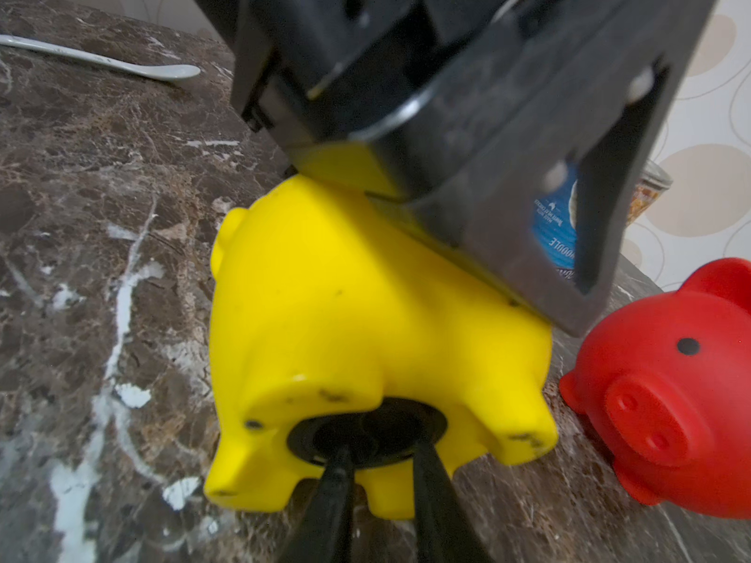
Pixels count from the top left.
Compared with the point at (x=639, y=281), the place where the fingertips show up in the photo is lower.
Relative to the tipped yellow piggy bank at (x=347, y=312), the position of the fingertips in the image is lower.
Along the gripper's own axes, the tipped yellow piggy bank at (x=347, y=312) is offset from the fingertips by 1 centimetre left, 5 centimetres up and 0 centimetres back.
